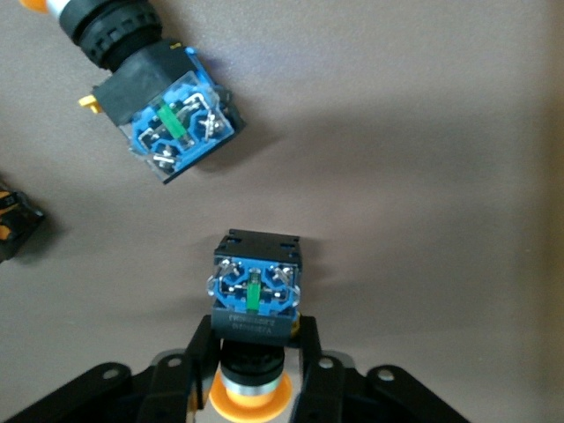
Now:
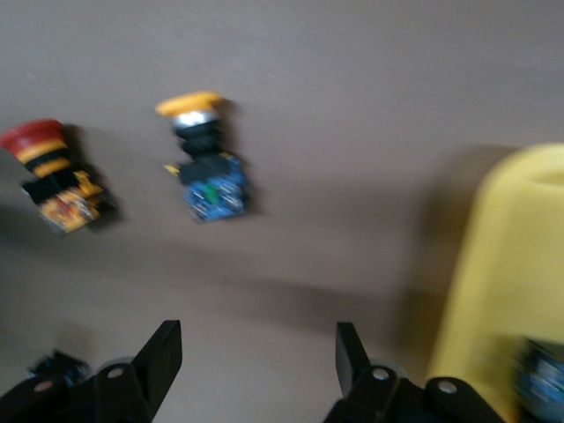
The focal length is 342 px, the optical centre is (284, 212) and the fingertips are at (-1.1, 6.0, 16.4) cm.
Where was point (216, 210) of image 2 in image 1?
[187, 145]
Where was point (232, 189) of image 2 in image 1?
[205, 99]
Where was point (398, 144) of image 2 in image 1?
out of view
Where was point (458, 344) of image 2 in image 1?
out of view
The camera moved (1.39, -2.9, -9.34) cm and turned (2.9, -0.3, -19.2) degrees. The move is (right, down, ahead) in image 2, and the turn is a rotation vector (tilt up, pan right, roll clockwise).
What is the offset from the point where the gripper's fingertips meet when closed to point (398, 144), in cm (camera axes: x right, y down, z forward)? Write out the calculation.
Same point in image 1: out of view, so can't triangulate
Depth by eye ≈ 21.5 cm
Right of the camera = (x - centre x) × depth / focal length = (398 - 284) × 21.5 / 342 = 7.2 cm
Down from the camera = (y - centre y) × depth / focal length = (144 - 212) × 21.5 / 342 = -4.3 cm
From the fingertips = (right, down, depth) - fingertips = (7.2, -4.3, 21.5) - (-1.1, 6.0, 16.4) = (8.3, -10.3, 5.1) cm
Is that point where the fingertips would close? no
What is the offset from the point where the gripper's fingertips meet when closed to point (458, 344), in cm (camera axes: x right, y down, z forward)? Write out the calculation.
Same point in image 1: out of view, so can't triangulate
Depth by eye ≈ 20.9 cm
Right of the camera ≈ 10.8 cm
Down from the camera ≈ 8.1 cm
From the fingertips = (right, down, depth) - fingertips = (10.8, 8.1, 20.9) - (-1.1, 6.0, 16.4) = (11.9, 2.1, 4.5) cm
Is that point where the fingertips would close? no
